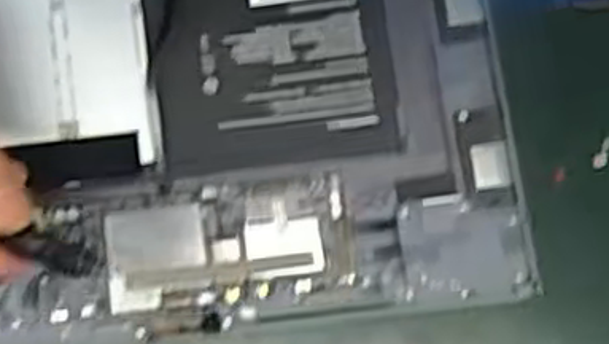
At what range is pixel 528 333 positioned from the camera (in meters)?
0.447

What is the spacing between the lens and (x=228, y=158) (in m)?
0.419

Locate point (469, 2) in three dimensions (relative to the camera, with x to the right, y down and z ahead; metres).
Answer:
(0.067, -0.069, 0.436)

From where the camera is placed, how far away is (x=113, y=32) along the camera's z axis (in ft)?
1.388

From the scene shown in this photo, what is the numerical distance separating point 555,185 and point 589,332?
0.062 m

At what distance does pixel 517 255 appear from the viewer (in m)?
0.419

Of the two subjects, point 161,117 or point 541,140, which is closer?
point 161,117

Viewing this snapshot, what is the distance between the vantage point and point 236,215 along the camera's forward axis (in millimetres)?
416

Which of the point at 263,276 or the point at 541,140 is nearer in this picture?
the point at 263,276

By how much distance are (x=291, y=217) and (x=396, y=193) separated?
0.043 metres

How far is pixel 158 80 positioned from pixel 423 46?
0.109 meters

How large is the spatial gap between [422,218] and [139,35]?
0.136m

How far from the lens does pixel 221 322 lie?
406 mm

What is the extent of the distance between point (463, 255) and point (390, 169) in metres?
0.044

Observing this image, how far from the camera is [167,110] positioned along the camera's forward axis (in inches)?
16.42

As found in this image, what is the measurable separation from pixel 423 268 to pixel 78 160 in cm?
14.3

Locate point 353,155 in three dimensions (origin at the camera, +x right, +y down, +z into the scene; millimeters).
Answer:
(19, -7, 424)

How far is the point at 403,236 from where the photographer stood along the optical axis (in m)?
0.420

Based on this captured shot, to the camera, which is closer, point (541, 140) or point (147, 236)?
point (147, 236)

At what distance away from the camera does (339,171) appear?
0.422m

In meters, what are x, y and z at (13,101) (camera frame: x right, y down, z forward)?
(-0.118, -0.029, 0.415)
